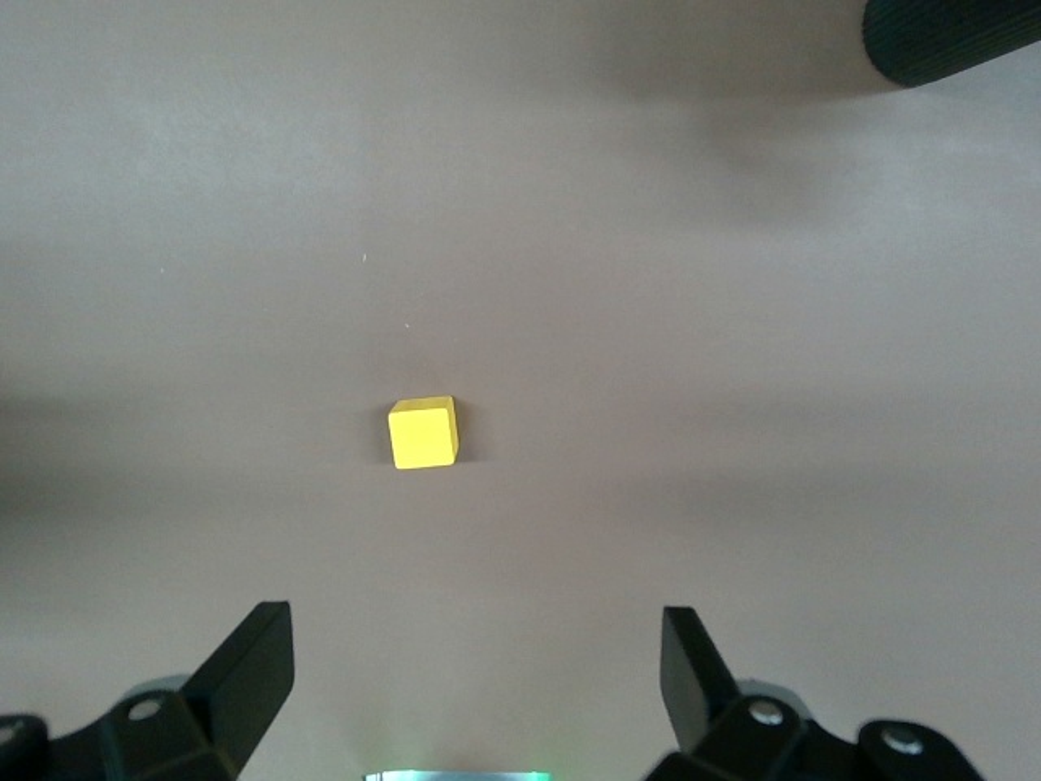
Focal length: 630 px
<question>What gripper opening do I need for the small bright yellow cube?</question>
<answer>About 5.3 cm, judging by the image.</answer>
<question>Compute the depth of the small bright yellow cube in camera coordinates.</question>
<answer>51.9 cm or so.</answer>
